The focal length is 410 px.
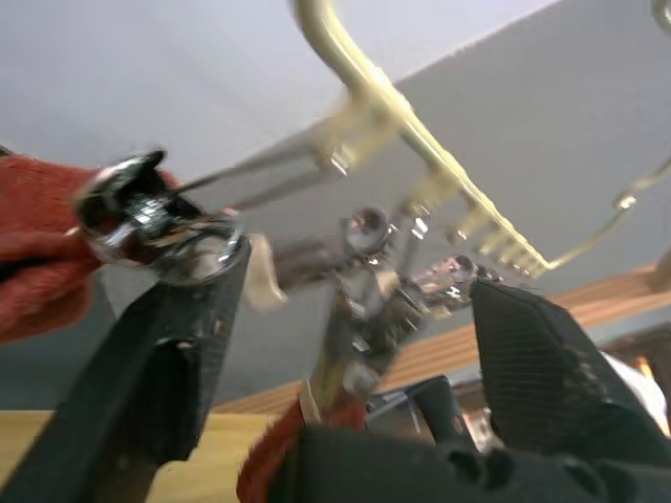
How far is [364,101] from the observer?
0.410 feet

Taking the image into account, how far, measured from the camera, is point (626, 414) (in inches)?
2.48

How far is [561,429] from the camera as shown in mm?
70

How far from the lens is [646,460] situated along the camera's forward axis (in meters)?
0.061

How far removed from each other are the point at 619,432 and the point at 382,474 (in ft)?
0.131

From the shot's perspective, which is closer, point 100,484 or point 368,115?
point 100,484

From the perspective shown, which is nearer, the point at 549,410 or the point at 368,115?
the point at 549,410

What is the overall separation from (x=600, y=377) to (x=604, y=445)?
10 mm

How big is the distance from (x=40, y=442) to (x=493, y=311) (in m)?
0.090

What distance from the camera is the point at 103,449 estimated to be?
0.213 feet

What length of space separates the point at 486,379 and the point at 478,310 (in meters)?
0.018

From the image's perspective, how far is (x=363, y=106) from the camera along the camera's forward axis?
0.126 m

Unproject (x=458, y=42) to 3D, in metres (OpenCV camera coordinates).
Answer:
(0.221, -0.382, 0.753)

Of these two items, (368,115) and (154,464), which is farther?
(368,115)

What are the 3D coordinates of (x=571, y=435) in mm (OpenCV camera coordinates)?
(39, 31, 68)

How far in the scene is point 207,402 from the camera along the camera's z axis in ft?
0.241

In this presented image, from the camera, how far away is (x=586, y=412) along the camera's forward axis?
2.60 inches

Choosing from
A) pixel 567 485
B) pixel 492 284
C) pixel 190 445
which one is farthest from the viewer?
pixel 492 284

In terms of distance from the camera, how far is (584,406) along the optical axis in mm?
66

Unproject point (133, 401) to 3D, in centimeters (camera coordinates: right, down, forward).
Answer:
(-3.6, 2.6, 7.1)

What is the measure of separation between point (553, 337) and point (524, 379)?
0.010 m

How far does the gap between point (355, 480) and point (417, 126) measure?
0.392 ft

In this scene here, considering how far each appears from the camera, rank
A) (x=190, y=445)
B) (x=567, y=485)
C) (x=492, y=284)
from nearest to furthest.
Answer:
(x=567, y=485)
(x=190, y=445)
(x=492, y=284)
